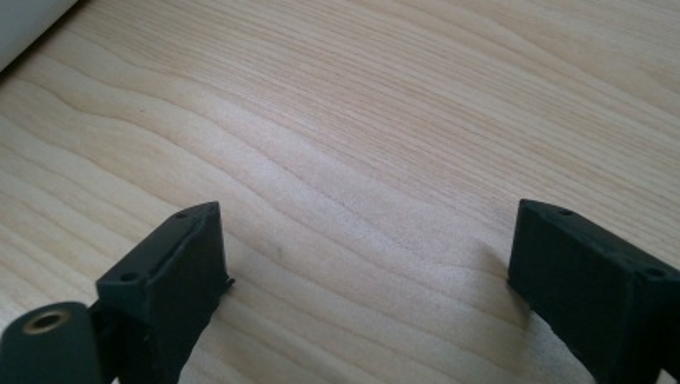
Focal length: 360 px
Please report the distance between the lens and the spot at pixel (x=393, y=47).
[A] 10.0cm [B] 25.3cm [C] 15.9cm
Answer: [C]
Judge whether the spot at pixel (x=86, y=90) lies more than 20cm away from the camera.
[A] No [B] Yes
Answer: [A]
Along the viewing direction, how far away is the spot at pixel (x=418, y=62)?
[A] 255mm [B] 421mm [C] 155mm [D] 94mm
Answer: [C]
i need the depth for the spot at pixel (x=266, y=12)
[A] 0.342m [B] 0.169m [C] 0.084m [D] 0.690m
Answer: [B]
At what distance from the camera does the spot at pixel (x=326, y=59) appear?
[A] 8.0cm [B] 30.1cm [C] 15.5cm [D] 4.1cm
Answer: [C]
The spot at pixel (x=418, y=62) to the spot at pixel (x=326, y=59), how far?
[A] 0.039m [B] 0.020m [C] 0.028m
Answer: [A]
